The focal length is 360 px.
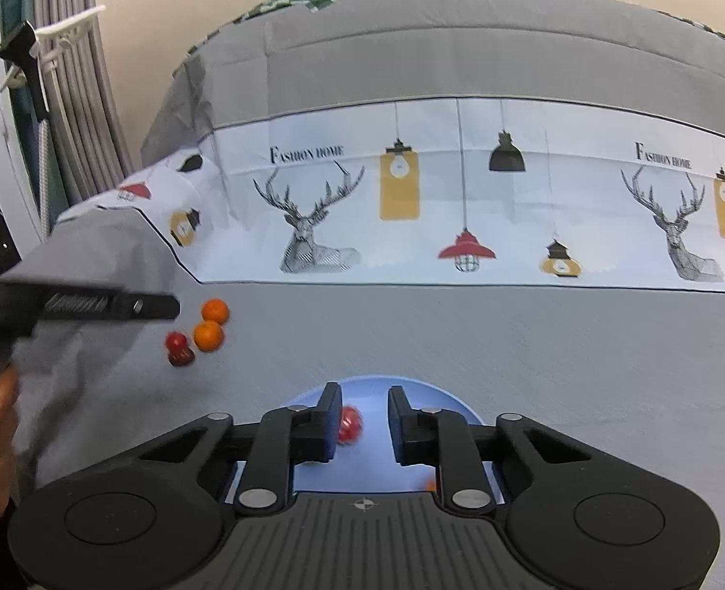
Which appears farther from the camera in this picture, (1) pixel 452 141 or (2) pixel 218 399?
(1) pixel 452 141

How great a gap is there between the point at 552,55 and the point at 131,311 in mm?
631

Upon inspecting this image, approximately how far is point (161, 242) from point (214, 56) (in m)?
0.379

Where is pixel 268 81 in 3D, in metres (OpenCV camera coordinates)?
(-0.164, -0.373, 0.537)

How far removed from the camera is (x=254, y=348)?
404mm

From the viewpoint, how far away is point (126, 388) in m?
0.363

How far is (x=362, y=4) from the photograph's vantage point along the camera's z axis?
0.464 m

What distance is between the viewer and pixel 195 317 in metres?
0.468

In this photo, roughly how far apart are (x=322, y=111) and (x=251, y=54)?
0.191 meters

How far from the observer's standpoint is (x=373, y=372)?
35.4 cm

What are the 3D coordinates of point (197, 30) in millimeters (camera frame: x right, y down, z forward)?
(-411, -664, 653)

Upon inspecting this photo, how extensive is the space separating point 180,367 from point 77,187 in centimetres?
68.7

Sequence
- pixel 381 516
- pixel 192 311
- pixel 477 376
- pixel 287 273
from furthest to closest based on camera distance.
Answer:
1. pixel 287 273
2. pixel 192 311
3. pixel 477 376
4. pixel 381 516

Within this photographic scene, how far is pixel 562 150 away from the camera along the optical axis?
0.461m

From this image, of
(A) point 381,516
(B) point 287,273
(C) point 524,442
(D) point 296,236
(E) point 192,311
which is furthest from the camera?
(D) point 296,236

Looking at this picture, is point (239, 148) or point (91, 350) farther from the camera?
point (239, 148)

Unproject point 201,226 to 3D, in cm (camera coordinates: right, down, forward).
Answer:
(-27.4, -11.8, 56.7)

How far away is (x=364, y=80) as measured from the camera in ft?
1.672

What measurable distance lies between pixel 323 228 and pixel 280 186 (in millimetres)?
114

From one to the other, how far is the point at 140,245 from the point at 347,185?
0.331 metres

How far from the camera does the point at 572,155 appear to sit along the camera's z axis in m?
0.459

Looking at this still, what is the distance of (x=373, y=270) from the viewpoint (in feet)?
1.655

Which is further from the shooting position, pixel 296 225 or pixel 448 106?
pixel 296 225
